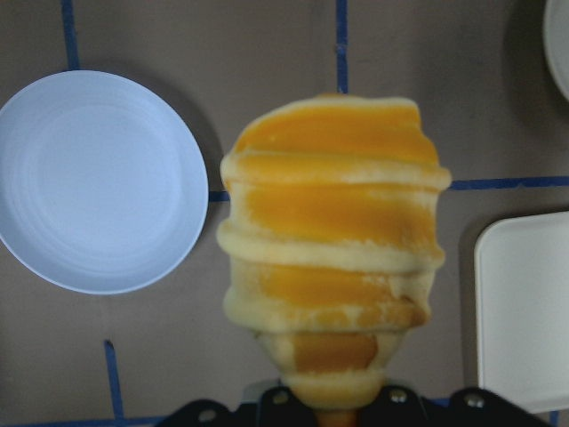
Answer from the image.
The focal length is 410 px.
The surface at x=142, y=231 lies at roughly 40.0 cm from the camera.
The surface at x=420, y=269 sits 10.9 cm from the camera.
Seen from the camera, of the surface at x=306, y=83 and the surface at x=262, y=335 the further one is the surface at x=306, y=83.
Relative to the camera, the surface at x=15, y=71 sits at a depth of 36.9 cm.
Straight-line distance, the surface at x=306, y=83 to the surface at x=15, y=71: 26.2 cm.
